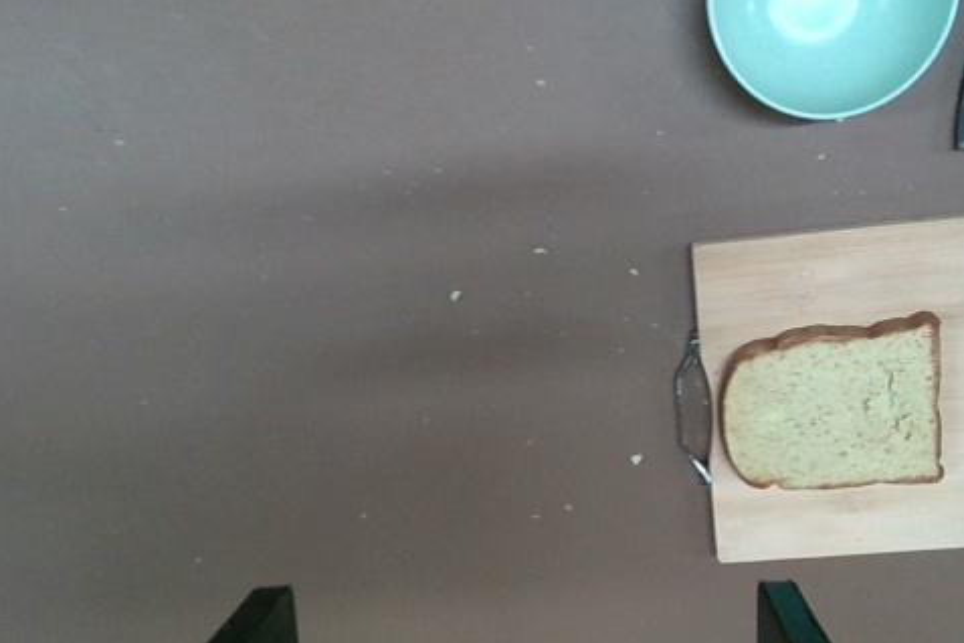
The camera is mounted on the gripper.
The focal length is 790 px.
Input: Give me the side offset to the brown wholemeal bread slice located at (x=829, y=407), measured from the fingertips. Tell me briefly.
Output: I'd say 179 mm right.
Input: After a 200 mm push forward along its pointing axis, is the end effector still shy of the brown wholemeal bread slice located at (x=829, y=407)? True or false?
Output: true
